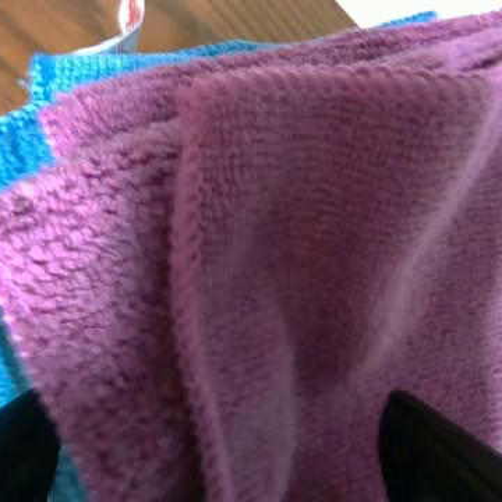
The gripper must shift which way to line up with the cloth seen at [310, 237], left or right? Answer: right
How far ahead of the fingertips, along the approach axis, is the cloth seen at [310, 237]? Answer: 0.6cm
